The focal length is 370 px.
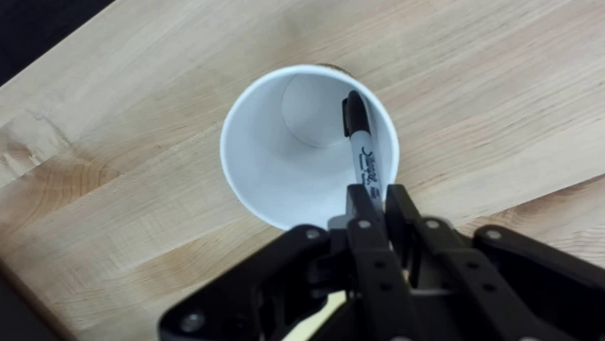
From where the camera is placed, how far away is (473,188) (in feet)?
0.951

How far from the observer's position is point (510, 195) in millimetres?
288

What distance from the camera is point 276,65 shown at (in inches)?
10.83

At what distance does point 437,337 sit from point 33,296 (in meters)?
0.475

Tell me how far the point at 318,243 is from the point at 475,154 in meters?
0.210

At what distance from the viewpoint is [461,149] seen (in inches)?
10.97

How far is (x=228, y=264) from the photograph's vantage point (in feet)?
1.169

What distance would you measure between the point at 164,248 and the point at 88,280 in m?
0.105

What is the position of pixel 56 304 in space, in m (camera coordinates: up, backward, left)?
(-0.148, -0.413, 0.270)

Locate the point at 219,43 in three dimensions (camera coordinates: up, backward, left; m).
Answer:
(0.093, -0.275, 0.061)

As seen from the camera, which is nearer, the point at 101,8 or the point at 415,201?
the point at 415,201

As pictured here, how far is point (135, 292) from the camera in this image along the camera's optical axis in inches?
15.30

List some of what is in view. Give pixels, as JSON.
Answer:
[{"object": "marker", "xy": [362, 146]}]

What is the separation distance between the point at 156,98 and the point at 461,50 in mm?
233

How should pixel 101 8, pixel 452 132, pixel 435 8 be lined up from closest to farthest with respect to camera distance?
pixel 435 8, pixel 452 132, pixel 101 8

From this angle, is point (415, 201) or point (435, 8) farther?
point (415, 201)

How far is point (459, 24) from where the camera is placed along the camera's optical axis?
24.7 cm

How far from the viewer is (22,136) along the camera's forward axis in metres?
0.332
